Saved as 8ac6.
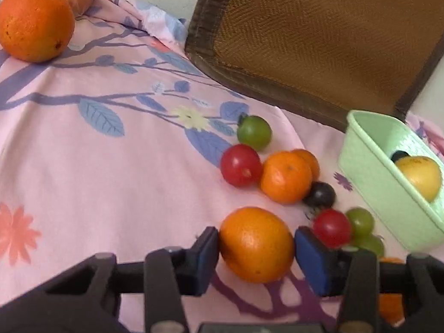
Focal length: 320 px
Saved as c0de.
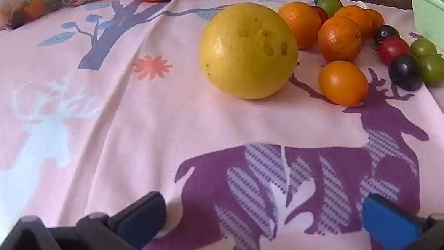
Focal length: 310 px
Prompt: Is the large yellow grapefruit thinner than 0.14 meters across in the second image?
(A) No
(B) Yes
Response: B

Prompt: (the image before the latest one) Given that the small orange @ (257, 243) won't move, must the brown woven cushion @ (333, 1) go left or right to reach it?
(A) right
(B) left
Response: B

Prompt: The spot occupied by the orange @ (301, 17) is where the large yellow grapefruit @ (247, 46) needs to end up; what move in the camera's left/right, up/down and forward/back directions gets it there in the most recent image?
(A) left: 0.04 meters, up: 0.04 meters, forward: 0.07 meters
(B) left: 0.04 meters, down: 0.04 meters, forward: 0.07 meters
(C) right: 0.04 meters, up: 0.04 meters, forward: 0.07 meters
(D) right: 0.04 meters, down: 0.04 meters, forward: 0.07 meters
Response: C

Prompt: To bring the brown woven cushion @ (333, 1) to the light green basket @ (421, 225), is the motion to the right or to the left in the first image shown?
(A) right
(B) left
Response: A

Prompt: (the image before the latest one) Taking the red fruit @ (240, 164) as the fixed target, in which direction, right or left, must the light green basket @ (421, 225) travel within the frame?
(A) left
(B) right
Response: A

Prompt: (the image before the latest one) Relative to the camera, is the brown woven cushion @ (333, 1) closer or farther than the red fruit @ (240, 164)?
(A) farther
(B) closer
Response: A

